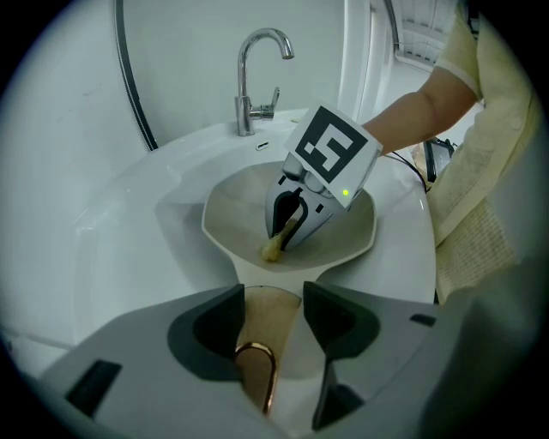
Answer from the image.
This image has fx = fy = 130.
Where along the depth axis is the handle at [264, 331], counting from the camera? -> 7.8 centimeters
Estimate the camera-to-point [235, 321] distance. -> 7.2 centimeters
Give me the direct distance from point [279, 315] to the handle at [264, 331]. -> 1.7 centimeters
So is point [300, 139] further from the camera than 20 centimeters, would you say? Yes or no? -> No
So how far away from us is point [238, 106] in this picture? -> 26.3 centimeters
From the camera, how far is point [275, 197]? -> 19.2 centimeters
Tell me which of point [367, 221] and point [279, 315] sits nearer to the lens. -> Point [279, 315]
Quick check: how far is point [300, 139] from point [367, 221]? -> 15.8 centimeters
